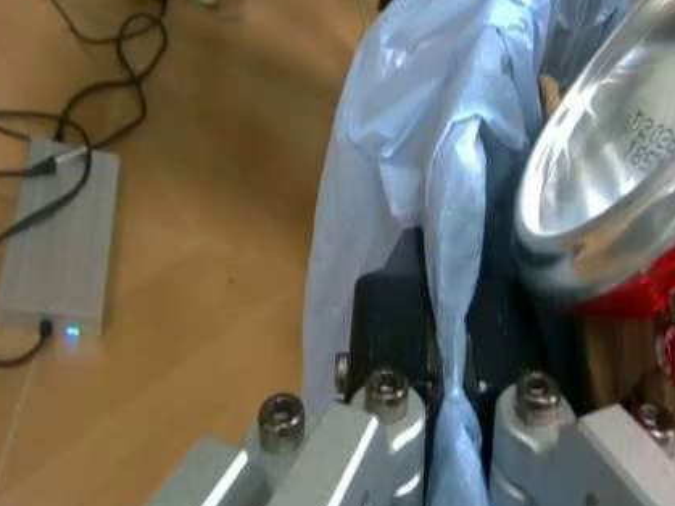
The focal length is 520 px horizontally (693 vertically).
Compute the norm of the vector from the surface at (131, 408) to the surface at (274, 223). Roughly 39.4 cm in a straight line.
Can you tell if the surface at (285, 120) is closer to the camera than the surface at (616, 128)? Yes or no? no
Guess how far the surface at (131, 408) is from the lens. 82.5 cm.
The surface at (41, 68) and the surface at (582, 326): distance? 115.7 cm
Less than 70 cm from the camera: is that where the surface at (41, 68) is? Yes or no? no
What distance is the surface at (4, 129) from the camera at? 95.6 cm or so.
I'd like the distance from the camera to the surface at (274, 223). 109.0 cm from the camera.
